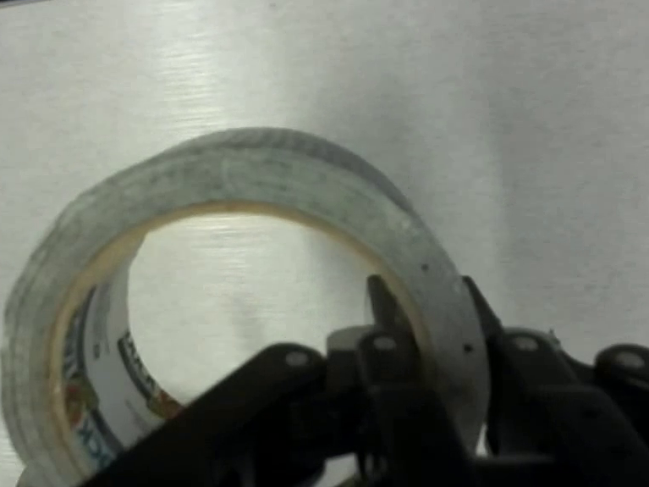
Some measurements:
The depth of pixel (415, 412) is 9.9 centimetres.
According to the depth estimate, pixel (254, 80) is 22.9 centimetres from the camera.
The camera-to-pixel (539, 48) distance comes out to 20.5 centimetres.
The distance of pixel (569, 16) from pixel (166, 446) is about 17.9 centimetres.
